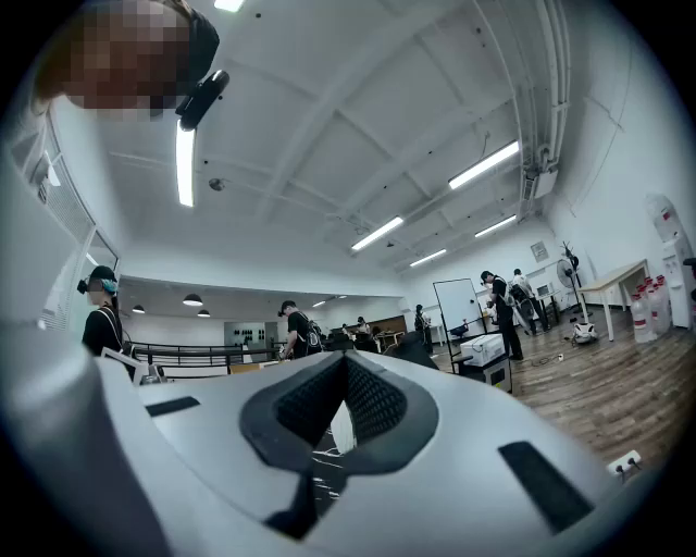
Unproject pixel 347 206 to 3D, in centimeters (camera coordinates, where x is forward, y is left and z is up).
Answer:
(344.4, 1.5, 148.5)

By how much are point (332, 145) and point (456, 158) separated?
2266 millimetres

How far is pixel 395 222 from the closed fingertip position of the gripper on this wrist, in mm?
2981

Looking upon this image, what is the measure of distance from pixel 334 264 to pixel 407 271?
10.807 ft

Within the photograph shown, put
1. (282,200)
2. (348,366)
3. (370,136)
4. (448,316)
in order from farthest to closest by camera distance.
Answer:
1. (282,200)
2. (448,316)
3. (370,136)
4. (348,366)

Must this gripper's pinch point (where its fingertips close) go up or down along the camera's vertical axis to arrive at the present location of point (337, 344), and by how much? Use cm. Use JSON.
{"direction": "down", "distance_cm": 157.0}

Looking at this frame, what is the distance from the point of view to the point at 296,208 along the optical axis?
3.343 m

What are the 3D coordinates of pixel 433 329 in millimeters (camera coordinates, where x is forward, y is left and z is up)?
(5437, -3113, -2022)

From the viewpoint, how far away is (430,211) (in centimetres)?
341.1

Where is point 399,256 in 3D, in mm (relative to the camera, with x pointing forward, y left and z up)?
(5651, -1828, 626)

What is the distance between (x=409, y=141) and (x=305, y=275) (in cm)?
357.4

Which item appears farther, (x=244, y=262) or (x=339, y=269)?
(x=339, y=269)

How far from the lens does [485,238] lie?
4299 millimetres

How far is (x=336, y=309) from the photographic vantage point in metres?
5.720

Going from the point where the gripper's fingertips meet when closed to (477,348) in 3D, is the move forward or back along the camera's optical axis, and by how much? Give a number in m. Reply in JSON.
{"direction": "forward", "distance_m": 1.262}

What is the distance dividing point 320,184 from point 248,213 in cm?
174.8

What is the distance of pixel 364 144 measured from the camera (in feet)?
7.407

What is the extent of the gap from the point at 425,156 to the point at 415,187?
0.772 metres

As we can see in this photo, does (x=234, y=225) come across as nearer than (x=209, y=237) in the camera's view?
No

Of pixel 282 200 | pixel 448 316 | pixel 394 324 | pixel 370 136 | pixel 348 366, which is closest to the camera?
pixel 348 366

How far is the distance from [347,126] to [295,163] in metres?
1.014

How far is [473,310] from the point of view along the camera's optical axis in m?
2.831

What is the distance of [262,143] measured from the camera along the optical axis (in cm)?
196.5

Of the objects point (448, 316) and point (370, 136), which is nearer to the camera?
point (370, 136)

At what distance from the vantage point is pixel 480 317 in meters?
2.818

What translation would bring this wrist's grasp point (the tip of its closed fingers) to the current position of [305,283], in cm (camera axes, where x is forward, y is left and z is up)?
(387.4, 106.0, -18.4)

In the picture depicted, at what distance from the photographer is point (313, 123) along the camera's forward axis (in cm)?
179.0
